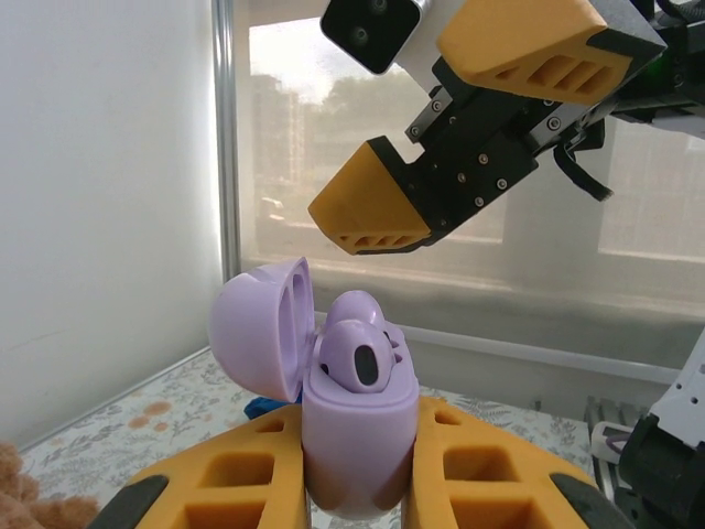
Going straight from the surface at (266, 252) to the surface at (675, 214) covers 77.1cm.
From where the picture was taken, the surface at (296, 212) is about 93.2cm away.
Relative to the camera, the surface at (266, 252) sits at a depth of 98.4cm.
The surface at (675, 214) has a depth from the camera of 68.3cm.
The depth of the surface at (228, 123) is 89.6cm.
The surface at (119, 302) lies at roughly 75.0cm from the camera.
